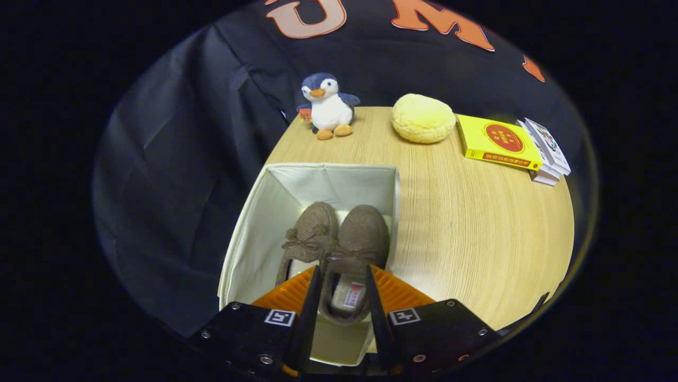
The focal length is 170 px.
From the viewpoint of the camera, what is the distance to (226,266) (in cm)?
16.9

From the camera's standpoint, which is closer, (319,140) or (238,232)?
(238,232)

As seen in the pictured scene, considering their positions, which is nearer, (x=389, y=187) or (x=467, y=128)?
(x=389, y=187)

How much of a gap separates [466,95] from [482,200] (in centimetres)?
45.4

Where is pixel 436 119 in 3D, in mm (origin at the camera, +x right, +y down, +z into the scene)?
(211, -209, 322)

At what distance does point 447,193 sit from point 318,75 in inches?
17.76

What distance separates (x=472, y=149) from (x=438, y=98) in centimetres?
31.5

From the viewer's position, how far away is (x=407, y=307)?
0.241ft

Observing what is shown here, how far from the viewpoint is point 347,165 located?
20.1cm

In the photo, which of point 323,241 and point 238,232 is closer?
point 238,232

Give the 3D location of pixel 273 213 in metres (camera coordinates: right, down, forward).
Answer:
(-0.114, 0.028, 0.259)

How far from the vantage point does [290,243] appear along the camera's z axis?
0.911 ft

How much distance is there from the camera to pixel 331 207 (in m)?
0.309

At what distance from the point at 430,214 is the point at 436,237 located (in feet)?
0.188

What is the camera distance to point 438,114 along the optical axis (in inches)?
12.51

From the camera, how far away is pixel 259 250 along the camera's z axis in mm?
229

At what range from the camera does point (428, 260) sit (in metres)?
0.275
